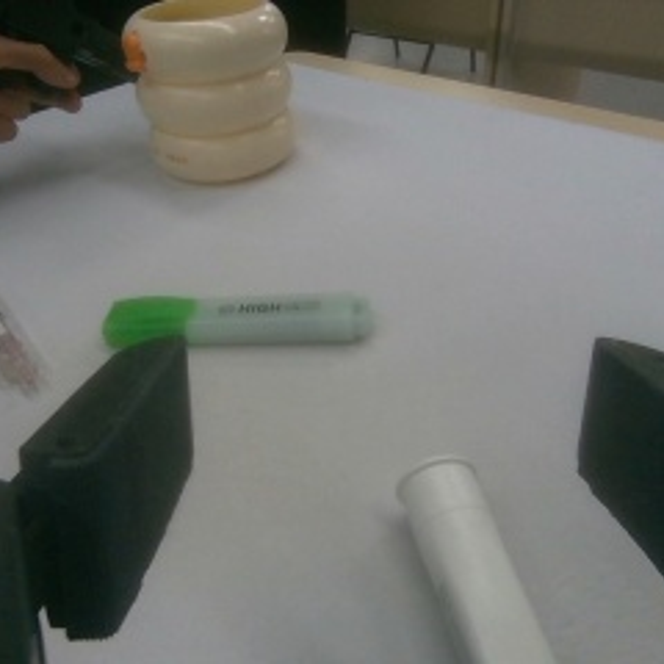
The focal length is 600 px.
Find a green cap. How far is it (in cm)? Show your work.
Position in the image: (142, 319)
Opposite edges: (104, 327), (193, 307)
Apparent size = sqrt((193 - 104)^2 + (327 - 307)^2) = 91 px
Real size ≈ 4.2 cm
Depth = focal length * real size / apparent size = 600 * 4.2 / 91 = 27.7 cm
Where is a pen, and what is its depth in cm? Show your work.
Position in the image: (278, 319)
Opposite edges: (106, 322), (371, 316)
Apparent size = sqrt((371 - 106)^2 + (322 - 316)^2) = 265 px
Real size ≈ 12.1 cm
Depth = focal length * real size / apparent size = 600 * 12.1 / 265 = 27.4 cm
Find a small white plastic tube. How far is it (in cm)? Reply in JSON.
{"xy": [496, 634], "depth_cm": 14.8}
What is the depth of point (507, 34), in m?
1.757
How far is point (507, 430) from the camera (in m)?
0.229
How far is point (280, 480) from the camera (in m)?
0.216
